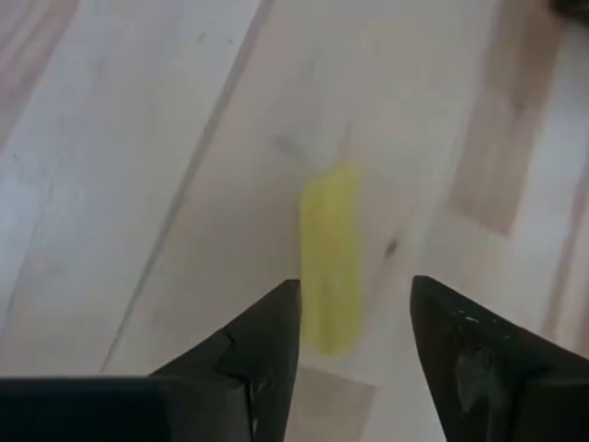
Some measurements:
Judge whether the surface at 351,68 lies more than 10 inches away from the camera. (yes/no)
no
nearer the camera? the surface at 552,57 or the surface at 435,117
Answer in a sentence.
For the surface at 552,57 versus the surface at 435,117, closer to the camera is the surface at 435,117.
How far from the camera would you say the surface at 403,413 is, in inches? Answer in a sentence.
Measured from the camera, the surface at 403,413 is 6.0 inches away.
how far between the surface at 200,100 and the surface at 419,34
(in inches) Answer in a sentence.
The distance from the surface at 200,100 to the surface at 419,34 is 3.8 inches.
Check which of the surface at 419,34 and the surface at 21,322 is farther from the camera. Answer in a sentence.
Of the surface at 419,34 and the surface at 21,322, the camera is farther from the surface at 419,34.
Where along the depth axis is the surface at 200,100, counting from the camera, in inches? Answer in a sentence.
The picture puts the surface at 200,100 at a depth of 5.1 inches.
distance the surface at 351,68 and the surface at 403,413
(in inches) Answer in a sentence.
The straight-line distance between the surface at 351,68 and the surface at 403,413 is 5.3 inches.
